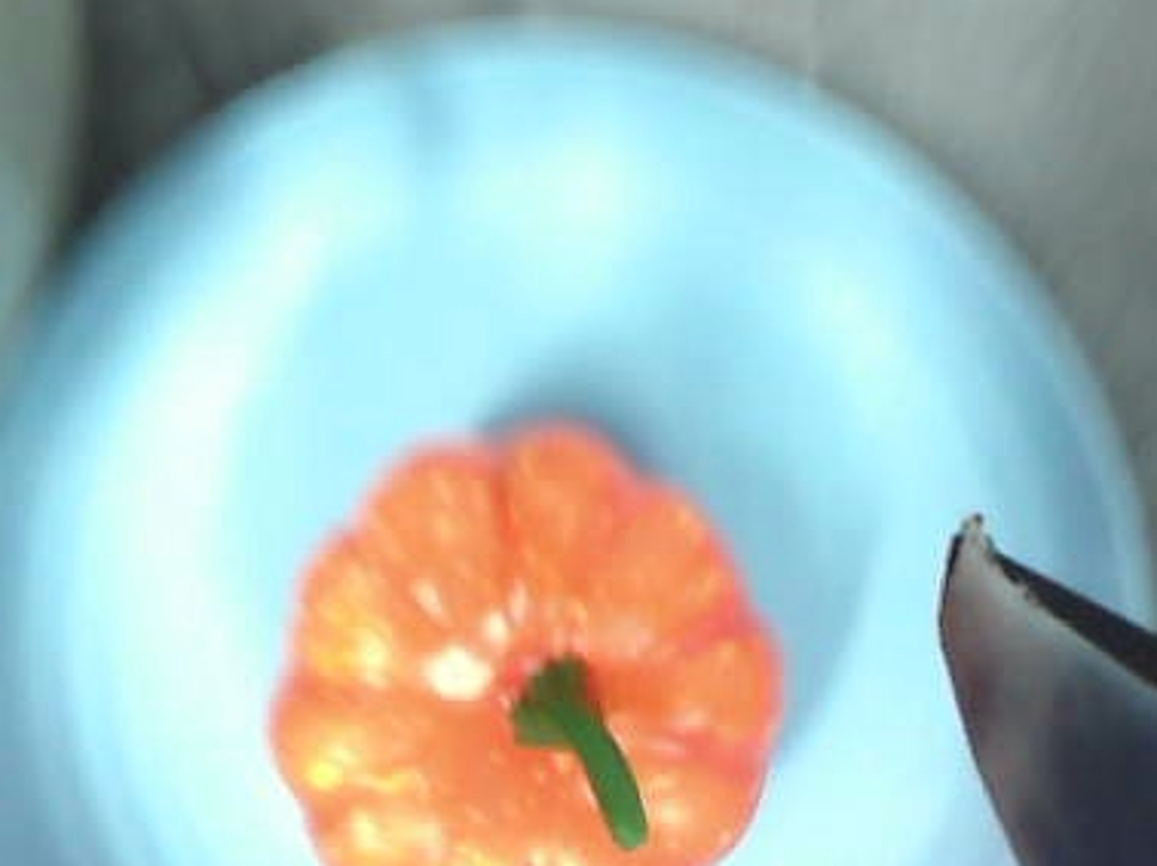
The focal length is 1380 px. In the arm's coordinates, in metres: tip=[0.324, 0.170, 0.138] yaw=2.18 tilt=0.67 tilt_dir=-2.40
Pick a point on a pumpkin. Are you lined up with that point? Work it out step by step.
Pumpkin: pixel (521, 696)
Where the gripper would land if lowered vertically: (509, 620)
Gap right in the image ≈ 0.001 m
Gap up in the image ≈ -0.011 m
Image right, in the arm's axes = (cos(yaw), sin(yaw)) = (cos(2.18), sin(2.18)) = (-0.572, 0.820)
Image up, in the arm's axes = (-sin(yaw), cos(yaw)) = (-0.820, -0.572)
Move = gap right · image right + gap up · image up = 0.001 · (-0.572, 0.820) + (-0.011) · (-0.820, -0.572) = (0.008, 0.007) m
New position = tip + move = (0.324, 0.170) + (0.008, 0.007) = (0.332, 0.177) m
Length of the move = √(0.008² + 0.007²) = 0.011 m
Lined up (within 0.02 m)? 0.011 < 0.02, so yes
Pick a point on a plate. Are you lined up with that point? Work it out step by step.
Plate: pixel (534, 249)
Where the gripper would land if lowered vertically: (509, 620)
Gap right in the image ≈ 0.002 m
Gap up in the image ≈ 0.073 m
Image right, in the arm's axes = (cos(yaw), sin(yaw)) = (cos(2.18), sin(2.18)) = (-0.572, 0.820)
Image up, in the arm's axes = (-sin(yaw), cos(yaw)) = (-0.820, -0.572)
Move = gap right · image right + gap up · image up = 0.002 · (-0.572, 0.820) + 0.073 · (-0.820, -0.572) = (-0.061, -0.040) m
New position = tip + move = (0.324, 0.170) + (-0.061, -0.040) = (0.263, 0.130) m
Length of the move = √((-0.061)² + (-0.040)²) = 0.073 m
Lined up (within 0.02 m)? 0.073 ≥ 0.02, so no
